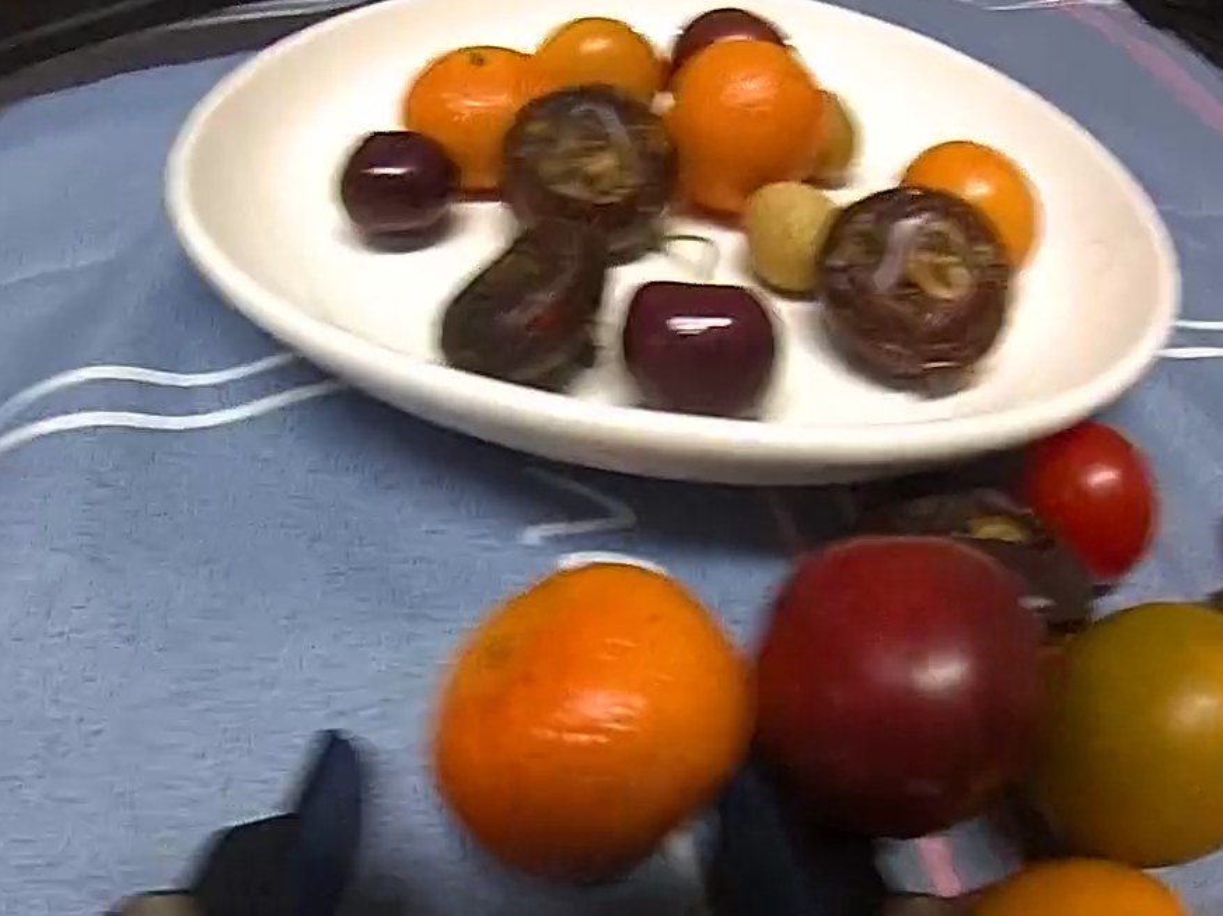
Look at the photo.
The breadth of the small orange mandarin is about 0.038 m.
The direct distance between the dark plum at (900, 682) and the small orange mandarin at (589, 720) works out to 0.033 m.
